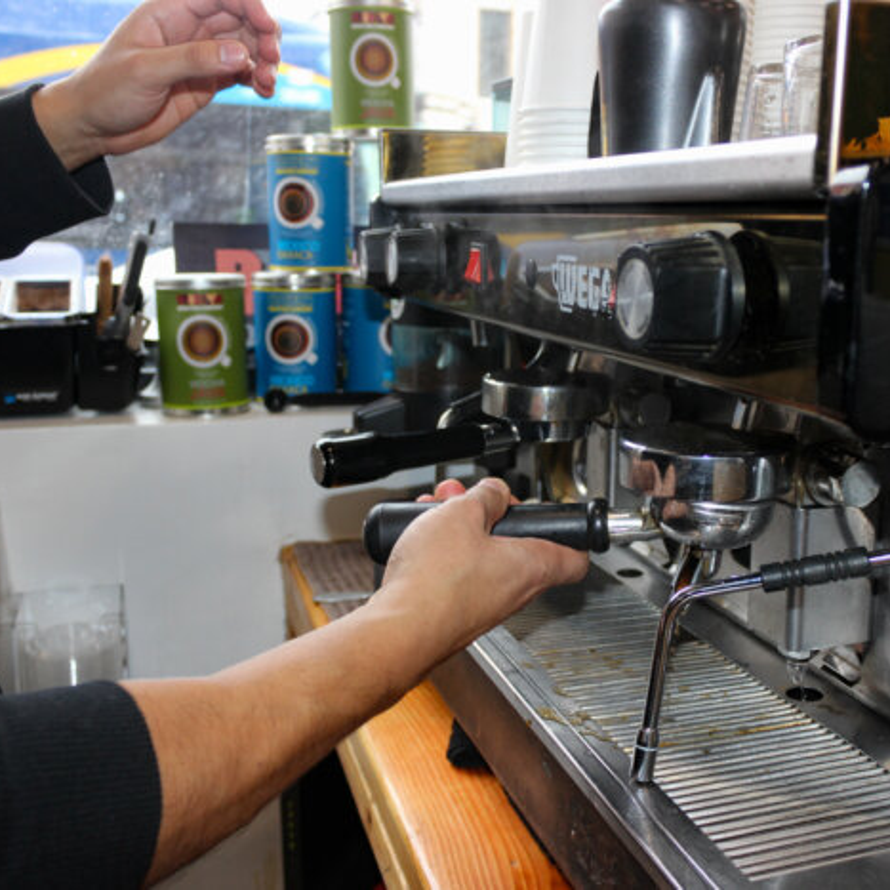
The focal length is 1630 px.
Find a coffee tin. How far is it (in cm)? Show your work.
Position in the image: (202, 343)
Edges: (197, 275), (206, 412)
Apparent size = √((206 − 197)² + (412 − 275)²) = 137 px
Physical size ≈ 14.2 cm
Distance from the camera = focal length × physical size ÷ apparent size = 1630 × 14.2 ÷ 137 = 168.9 cm
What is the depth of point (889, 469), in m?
0.97
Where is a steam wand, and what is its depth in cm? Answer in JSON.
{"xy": [778, 584], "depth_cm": 90.1}
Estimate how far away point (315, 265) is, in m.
1.73
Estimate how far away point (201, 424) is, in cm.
167.4
